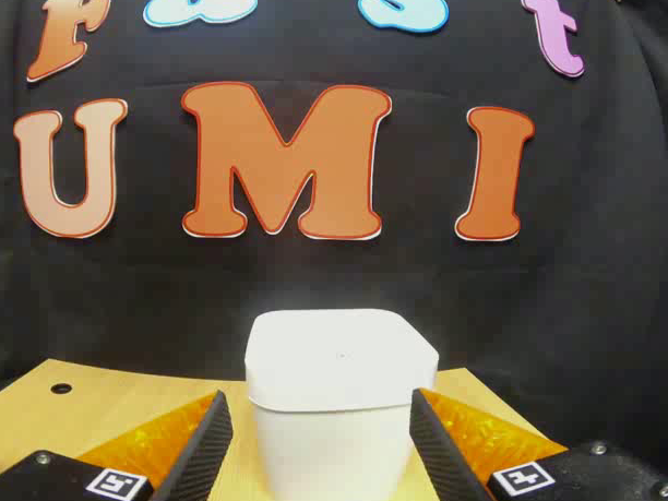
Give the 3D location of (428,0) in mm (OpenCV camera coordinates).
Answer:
(200, -563, 509)

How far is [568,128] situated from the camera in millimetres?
619

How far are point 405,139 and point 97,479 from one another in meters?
0.629

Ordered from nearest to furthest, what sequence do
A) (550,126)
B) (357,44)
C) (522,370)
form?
(357,44)
(550,126)
(522,370)

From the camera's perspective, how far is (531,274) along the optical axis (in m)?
0.701

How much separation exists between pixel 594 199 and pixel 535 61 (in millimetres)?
372

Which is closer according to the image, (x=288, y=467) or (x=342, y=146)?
(x=288, y=467)

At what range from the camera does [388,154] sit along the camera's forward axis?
0.585 metres

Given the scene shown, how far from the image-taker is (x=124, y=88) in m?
0.471

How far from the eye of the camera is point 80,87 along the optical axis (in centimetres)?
45.7

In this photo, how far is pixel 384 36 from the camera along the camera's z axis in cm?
52.1

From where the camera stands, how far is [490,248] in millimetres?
668

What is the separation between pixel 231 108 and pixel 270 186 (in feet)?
0.536

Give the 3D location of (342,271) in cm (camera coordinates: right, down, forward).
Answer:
(1.5, 4.3, 63.9)

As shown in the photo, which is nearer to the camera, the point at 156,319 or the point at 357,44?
the point at 357,44

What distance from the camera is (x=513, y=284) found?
703 millimetres

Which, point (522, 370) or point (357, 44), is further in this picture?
point (522, 370)

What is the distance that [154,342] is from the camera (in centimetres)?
63.9

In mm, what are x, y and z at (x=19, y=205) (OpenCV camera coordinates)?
(-645, -104, 495)

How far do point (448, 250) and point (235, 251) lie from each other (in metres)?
0.400

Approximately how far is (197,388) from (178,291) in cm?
25.4

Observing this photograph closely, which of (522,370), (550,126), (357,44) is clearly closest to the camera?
(357,44)

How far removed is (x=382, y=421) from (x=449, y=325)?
0.462m
